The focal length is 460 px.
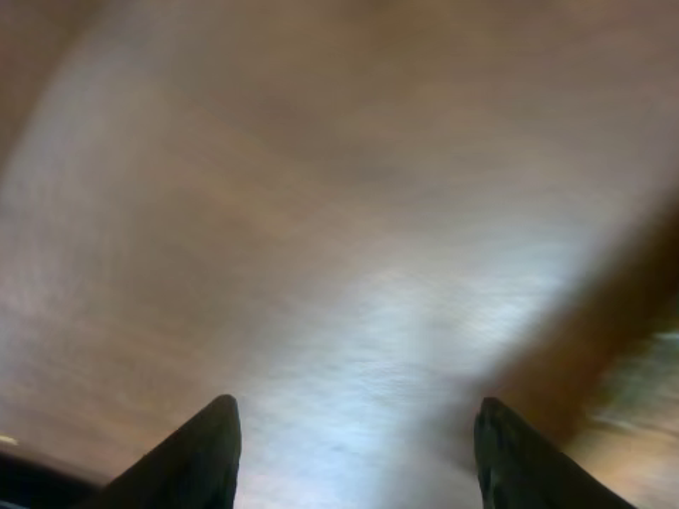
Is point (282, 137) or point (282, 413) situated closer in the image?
point (282, 137)

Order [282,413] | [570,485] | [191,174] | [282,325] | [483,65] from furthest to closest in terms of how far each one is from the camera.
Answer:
[282,413]
[282,325]
[191,174]
[483,65]
[570,485]

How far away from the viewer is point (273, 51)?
4.30 inches

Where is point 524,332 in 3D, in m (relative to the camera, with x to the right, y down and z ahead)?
(0.063, 0.027, 0.155)

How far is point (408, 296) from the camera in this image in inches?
5.95

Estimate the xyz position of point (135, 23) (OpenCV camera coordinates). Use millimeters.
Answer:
(-48, -55, 109)

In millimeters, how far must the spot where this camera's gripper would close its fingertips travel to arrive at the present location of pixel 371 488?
165

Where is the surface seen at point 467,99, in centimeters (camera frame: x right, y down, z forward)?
(3.1, -3.8, 11.0)

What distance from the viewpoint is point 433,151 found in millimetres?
119

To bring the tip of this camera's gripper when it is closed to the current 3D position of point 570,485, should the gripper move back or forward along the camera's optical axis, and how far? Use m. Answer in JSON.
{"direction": "back", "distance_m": 0.036}

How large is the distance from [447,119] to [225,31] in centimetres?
5.7

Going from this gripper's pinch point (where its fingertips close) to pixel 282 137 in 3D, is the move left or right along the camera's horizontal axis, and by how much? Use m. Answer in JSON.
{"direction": "left", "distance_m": 0.018}

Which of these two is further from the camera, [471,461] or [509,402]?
[471,461]

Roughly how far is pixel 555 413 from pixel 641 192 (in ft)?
0.331

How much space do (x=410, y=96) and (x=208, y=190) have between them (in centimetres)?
6.4

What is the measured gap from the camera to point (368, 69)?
0.109m

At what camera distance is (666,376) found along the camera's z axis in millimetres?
160

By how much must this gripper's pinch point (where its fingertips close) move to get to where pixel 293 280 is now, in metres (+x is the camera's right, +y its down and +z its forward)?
(-0.018, -0.026, 0.059)

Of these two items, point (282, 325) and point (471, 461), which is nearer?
point (282, 325)

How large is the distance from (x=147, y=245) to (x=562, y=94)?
0.129m

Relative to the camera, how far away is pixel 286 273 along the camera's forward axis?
152 millimetres

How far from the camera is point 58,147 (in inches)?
5.22

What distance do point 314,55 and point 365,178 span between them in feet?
0.113

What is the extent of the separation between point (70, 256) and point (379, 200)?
10.9cm

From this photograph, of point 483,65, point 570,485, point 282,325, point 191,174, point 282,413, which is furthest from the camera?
point 282,413

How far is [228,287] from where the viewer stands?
0.522ft

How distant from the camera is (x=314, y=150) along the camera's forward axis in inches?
4.86
